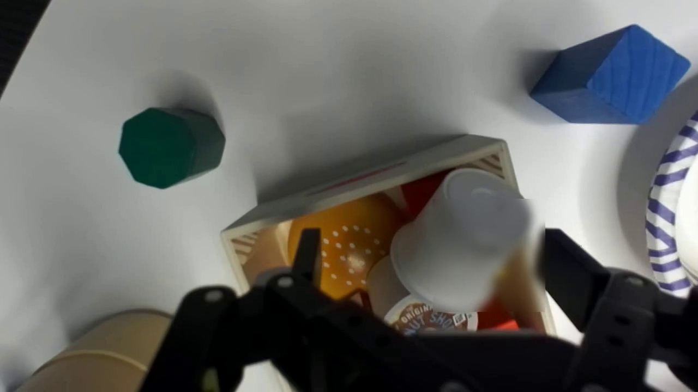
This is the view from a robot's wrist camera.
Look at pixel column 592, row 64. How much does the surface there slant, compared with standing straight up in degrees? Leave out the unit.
0
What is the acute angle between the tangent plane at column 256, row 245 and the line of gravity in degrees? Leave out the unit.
1
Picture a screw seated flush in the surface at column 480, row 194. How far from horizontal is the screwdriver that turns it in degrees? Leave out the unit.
46
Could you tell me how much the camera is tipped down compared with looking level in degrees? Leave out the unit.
78
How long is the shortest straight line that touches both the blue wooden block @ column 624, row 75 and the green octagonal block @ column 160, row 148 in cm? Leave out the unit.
16.7
